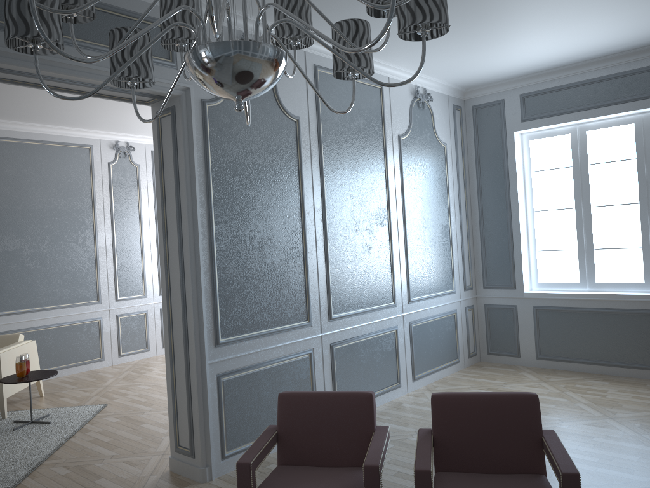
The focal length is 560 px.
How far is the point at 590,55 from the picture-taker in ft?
15.6

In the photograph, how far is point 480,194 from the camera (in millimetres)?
5651

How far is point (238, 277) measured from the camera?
3.42m

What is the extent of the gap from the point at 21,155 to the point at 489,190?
4876 mm

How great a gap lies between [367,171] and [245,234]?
1375mm

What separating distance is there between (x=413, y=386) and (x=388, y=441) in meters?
2.36

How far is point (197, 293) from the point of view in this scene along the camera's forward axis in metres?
3.20

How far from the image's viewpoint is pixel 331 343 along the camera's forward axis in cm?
403

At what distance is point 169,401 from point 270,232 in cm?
120

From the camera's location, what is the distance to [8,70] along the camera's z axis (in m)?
2.57

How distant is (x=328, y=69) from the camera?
4.15 meters

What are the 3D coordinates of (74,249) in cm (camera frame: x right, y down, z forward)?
(-282, 17, 634)

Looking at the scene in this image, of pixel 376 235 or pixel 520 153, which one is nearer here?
pixel 376 235

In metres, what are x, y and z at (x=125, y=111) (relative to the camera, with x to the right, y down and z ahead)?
(-2.03, -1.25, 5.72)

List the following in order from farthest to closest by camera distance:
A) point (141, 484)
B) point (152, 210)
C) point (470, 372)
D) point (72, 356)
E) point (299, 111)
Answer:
point (152, 210) → point (72, 356) → point (470, 372) → point (299, 111) → point (141, 484)

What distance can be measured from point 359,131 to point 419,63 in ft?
2.81

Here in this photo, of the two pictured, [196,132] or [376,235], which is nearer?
[196,132]

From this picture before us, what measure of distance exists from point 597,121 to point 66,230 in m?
5.56

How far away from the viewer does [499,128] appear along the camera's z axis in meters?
5.51

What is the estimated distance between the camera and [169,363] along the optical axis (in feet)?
11.0

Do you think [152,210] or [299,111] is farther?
[152,210]

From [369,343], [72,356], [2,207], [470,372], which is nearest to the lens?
[369,343]

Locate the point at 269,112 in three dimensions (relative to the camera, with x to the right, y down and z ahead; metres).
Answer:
(-0.36, -0.79, 3.68)
